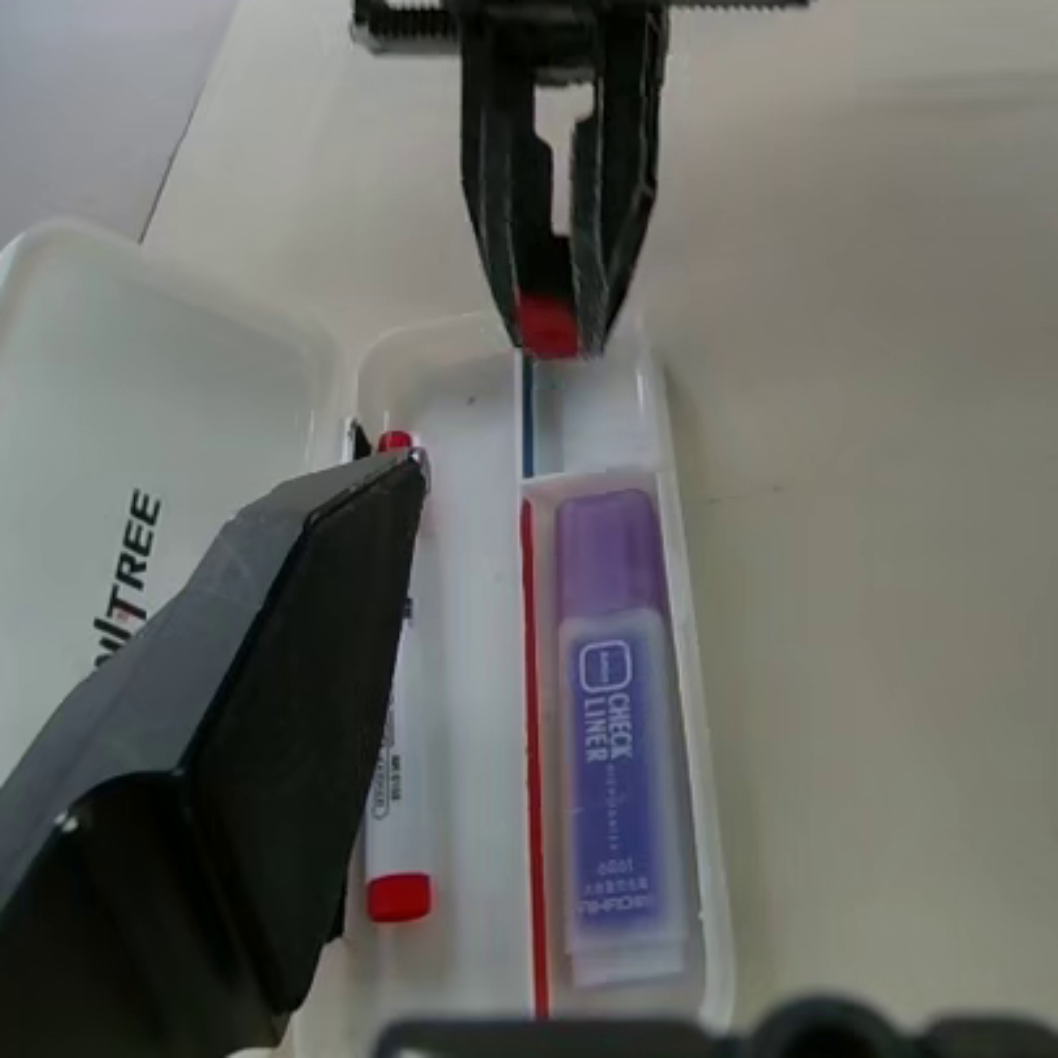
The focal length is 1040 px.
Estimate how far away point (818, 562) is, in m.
0.26
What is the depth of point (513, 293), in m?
0.25
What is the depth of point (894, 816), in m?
0.22
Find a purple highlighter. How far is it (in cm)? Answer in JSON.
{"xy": [623, 847], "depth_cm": 21.3}
